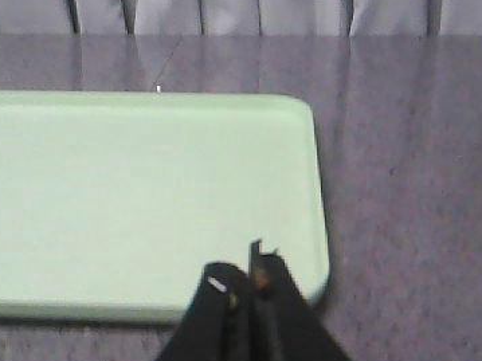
Figure out whether the green tray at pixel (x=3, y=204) lies left or right of the hand. left
Distance from the jaw tips to the green tray along the approach axis? 0.25 m
